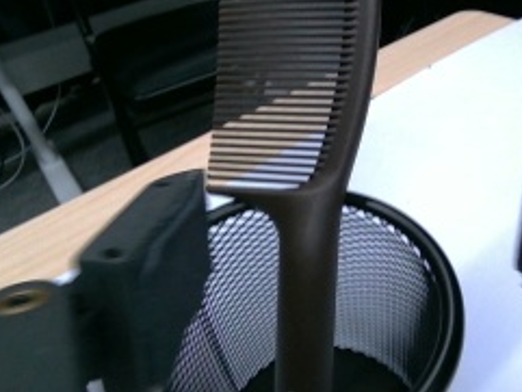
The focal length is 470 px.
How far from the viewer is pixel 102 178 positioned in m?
1.525

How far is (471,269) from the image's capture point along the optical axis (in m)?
0.233

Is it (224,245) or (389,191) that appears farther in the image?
(389,191)

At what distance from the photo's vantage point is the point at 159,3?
56.39 inches

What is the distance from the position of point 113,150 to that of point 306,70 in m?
1.623

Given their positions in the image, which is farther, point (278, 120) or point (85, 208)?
point (85, 208)

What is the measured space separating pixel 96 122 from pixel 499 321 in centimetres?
177.8

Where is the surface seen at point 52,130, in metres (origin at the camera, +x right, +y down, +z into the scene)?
(-0.729, -0.232, 1.809)

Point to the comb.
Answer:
(302,159)

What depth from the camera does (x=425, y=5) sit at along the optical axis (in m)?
1.302

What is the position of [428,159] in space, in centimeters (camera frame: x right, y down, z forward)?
(11.4, -2.5, 30.8)

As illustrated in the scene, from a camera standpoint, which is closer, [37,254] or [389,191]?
[389,191]

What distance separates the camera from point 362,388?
0.624ft

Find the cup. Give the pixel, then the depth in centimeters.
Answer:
[384,300], 16.5 centimeters

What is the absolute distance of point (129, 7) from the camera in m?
1.416

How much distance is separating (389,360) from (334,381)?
25 mm

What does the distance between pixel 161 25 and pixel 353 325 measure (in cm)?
118.7

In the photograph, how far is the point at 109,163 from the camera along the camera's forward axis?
1591 mm

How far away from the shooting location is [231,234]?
0.157 metres
